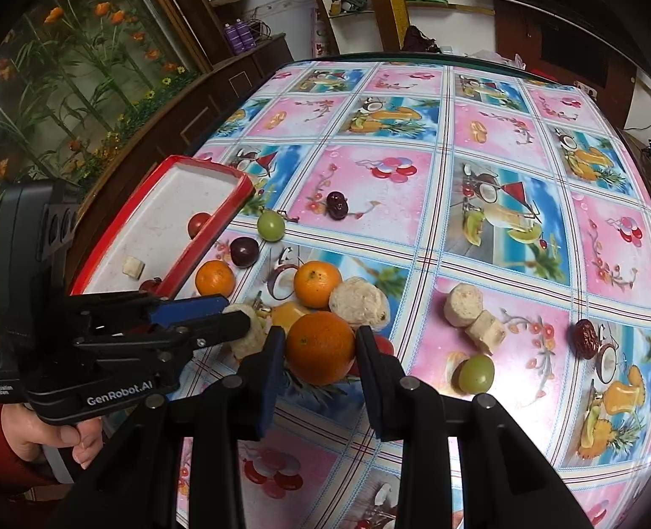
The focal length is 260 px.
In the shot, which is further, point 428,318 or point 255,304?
point 255,304

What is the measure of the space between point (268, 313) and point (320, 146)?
0.209 m

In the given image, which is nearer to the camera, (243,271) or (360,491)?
(360,491)

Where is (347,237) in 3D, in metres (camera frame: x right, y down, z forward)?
(0.019, -0.023, 0.221)

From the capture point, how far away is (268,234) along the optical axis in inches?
8.86

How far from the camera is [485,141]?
0.239m

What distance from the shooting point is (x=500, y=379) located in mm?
134

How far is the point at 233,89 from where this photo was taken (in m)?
1.109

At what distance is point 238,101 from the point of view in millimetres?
459

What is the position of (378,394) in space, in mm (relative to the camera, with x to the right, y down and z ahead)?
(17, 41, 74)

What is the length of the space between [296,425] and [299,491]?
0.053 metres

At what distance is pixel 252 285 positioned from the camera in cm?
22.2

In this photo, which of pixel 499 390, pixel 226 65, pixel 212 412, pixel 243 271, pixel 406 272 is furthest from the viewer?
pixel 226 65

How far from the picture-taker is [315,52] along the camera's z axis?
112.8 centimetres

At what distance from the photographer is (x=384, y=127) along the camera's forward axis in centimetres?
28.8

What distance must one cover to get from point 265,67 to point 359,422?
5.298ft

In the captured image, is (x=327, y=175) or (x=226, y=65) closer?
(x=327, y=175)

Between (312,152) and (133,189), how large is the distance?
93.2 cm

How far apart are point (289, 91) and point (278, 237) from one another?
348 millimetres

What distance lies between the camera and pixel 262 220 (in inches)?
8.87

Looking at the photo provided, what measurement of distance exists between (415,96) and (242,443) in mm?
465

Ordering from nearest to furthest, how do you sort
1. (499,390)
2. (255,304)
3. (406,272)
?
(499,390) → (406,272) → (255,304)

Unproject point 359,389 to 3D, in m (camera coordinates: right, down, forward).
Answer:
(0.023, 0.083, 0.159)
